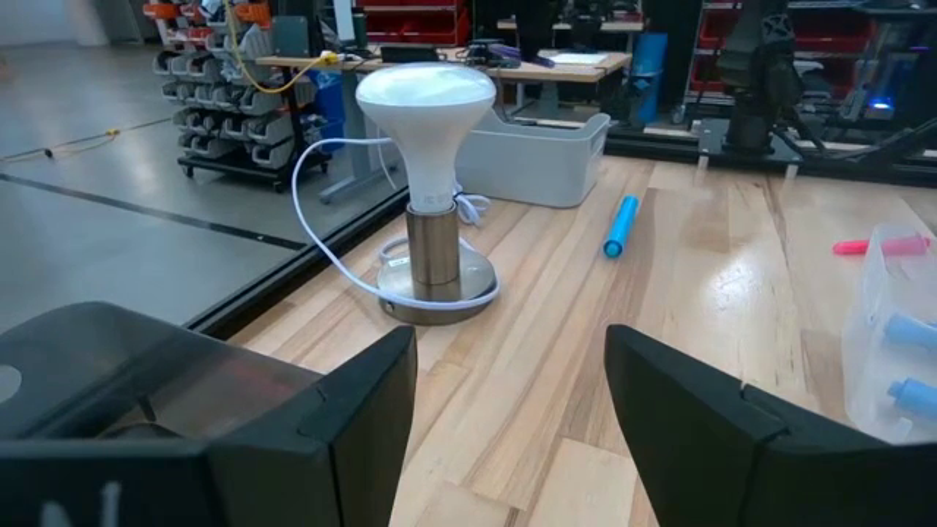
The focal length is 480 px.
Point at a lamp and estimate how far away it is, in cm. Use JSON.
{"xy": [425, 101], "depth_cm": 29.2}
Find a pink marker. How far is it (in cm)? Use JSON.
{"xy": [902, 246], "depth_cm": 45.1}
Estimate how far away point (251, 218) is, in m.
2.717
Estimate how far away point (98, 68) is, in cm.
542.2
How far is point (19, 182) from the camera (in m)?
3.309
